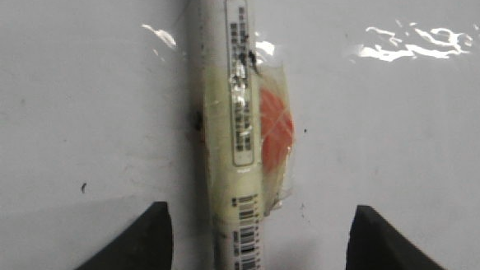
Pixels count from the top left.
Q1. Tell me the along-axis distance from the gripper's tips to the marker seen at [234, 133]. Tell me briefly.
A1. Approx. 0.3in.

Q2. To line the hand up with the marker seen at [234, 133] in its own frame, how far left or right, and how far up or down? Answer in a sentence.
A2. Move the gripper 0.3in to the left and 1.1in up.

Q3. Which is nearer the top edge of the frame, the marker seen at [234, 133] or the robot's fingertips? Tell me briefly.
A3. The marker seen at [234, 133] is nearer the top of the frame than the robot's fingertips.

